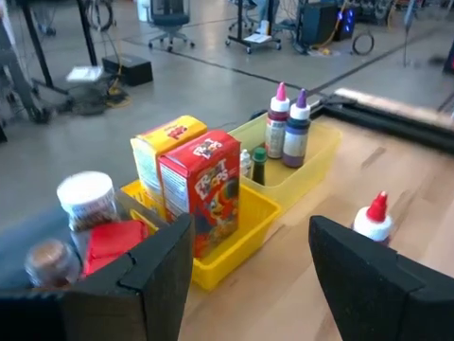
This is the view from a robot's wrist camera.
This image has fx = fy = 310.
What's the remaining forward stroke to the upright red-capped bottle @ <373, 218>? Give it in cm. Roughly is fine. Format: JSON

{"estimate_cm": 12}

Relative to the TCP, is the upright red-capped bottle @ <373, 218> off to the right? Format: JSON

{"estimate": true}

